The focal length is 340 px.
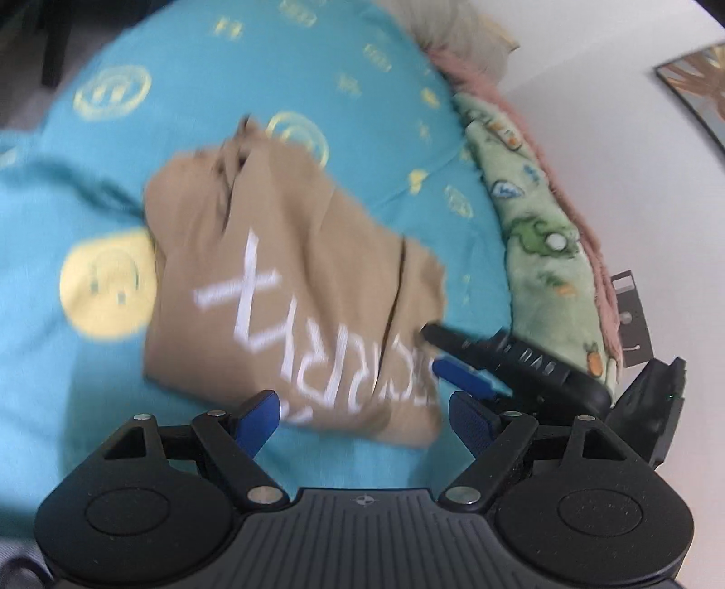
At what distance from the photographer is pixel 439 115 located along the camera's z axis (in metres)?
0.668

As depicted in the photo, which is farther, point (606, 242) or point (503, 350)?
point (606, 242)

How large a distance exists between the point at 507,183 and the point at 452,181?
183 mm

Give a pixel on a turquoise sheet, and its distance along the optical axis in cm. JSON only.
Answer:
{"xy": [317, 59], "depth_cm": 39.2}

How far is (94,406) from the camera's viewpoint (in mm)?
140

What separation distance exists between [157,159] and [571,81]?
1.469 metres

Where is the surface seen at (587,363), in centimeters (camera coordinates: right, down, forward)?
(36.1, 7.5, 46.2)

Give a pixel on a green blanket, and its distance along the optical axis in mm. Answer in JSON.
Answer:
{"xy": [535, 227], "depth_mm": 633}

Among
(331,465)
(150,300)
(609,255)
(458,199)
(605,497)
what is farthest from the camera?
(609,255)

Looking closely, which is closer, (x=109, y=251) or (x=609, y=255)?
(x=109, y=251)

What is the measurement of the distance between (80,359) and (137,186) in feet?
0.399

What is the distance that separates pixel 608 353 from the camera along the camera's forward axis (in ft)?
1.765

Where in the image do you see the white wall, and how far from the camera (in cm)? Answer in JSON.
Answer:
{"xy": [612, 113], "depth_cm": 78.4}

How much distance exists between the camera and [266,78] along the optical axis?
307 mm

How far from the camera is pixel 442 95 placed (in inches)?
29.68

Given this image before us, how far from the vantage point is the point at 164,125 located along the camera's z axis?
21.0 cm

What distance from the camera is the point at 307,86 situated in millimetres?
355

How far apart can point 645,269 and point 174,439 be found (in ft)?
3.426

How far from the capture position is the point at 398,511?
2.21 inches

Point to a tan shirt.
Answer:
[281, 281]

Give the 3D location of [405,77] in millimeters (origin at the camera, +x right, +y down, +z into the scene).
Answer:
(89, -530, 610)
